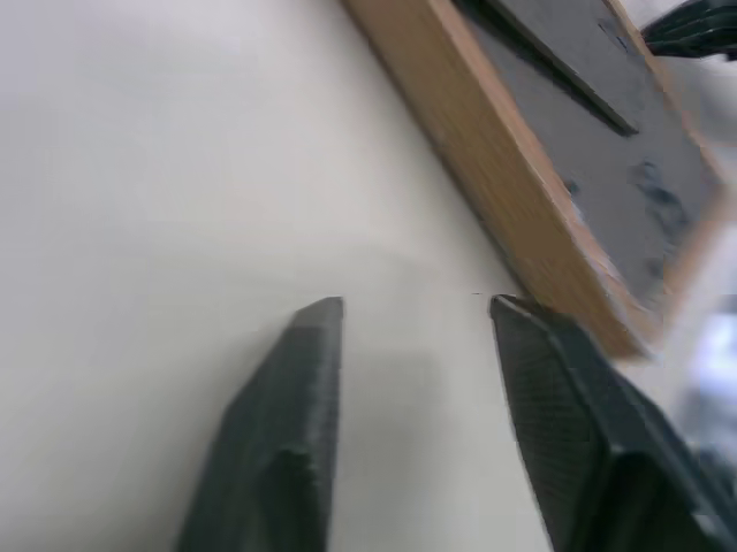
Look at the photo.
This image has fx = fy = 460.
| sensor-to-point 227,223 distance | 9.8 cm. |
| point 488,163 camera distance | 12.7 cm. |
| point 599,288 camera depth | 11.9 cm. |
